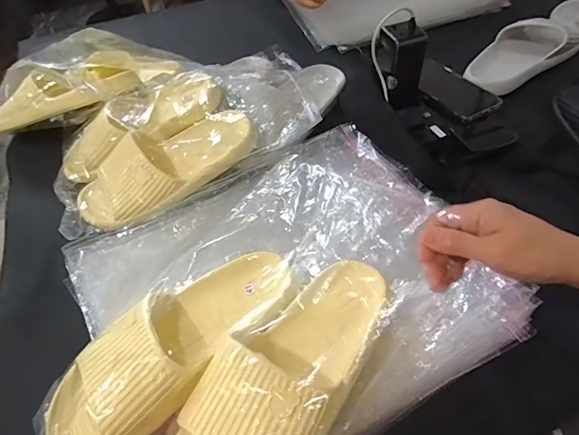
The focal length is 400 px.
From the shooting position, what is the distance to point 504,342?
37.1cm

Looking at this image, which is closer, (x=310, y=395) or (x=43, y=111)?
(x=310, y=395)

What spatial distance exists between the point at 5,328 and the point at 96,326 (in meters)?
0.13

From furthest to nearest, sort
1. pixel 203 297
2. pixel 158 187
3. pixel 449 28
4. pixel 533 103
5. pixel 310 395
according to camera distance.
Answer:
pixel 449 28, pixel 533 103, pixel 158 187, pixel 203 297, pixel 310 395

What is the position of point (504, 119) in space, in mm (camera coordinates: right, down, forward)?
(323, -147, 595)

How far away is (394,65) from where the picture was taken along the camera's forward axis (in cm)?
56.5

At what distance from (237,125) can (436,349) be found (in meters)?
0.36

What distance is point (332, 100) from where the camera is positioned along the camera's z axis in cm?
62.8

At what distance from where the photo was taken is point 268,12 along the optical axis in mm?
911

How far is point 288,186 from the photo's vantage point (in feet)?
1.45

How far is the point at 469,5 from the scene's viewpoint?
2.873 feet

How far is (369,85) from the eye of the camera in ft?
2.04

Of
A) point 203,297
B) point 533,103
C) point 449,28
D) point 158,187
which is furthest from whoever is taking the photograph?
point 449,28

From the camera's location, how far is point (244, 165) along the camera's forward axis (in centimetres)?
54.4

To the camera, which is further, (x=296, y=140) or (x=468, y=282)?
(x=296, y=140)

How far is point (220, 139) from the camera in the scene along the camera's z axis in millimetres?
530

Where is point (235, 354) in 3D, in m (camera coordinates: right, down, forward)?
(-0.044, 0.113, 0.326)

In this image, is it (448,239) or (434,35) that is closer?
(448,239)

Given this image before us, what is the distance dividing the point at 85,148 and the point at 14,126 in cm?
16.6

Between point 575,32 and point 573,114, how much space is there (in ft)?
0.95

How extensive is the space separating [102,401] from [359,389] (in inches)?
8.34

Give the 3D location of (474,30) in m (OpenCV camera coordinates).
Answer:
(0.415, -0.420, 0.891)

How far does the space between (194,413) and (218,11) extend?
914 millimetres
